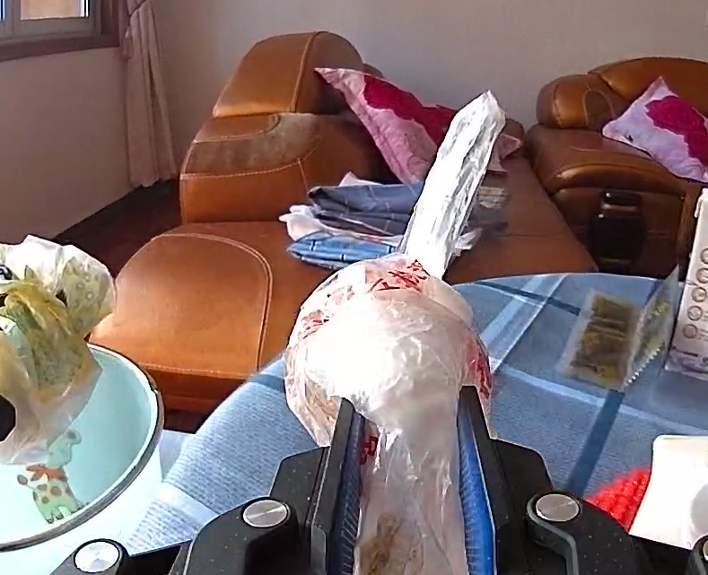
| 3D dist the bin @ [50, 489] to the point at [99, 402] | 12.0 cm |
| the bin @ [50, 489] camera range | 43.1 cm |
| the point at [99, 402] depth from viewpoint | 41.1 cm |
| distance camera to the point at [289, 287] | 99.9 cm |
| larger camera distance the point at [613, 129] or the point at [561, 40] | the point at [561, 40] |
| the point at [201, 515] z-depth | 23.8 cm |
